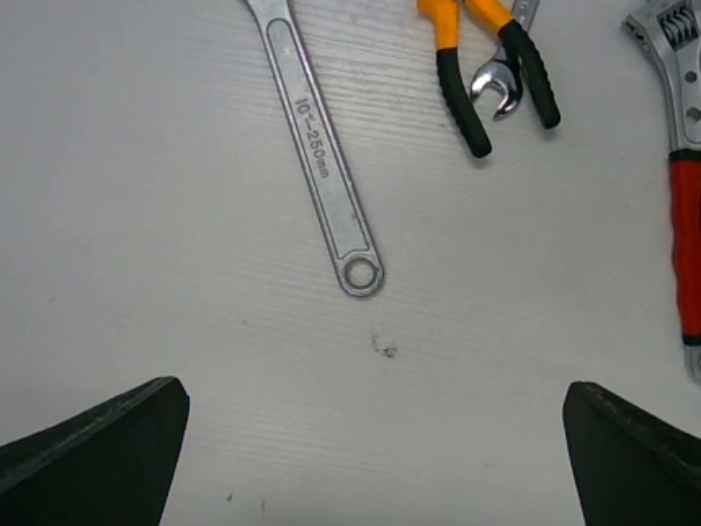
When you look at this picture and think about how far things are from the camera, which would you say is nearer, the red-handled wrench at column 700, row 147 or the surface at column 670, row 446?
the surface at column 670, row 446
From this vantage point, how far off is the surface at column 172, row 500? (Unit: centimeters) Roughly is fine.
~37 centimeters
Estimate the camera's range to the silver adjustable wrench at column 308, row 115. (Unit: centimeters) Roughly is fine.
~36 centimeters
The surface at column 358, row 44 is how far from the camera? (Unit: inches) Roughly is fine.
~14 inches
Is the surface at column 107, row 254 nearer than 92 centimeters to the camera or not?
yes
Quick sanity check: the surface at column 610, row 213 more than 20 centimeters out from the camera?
yes
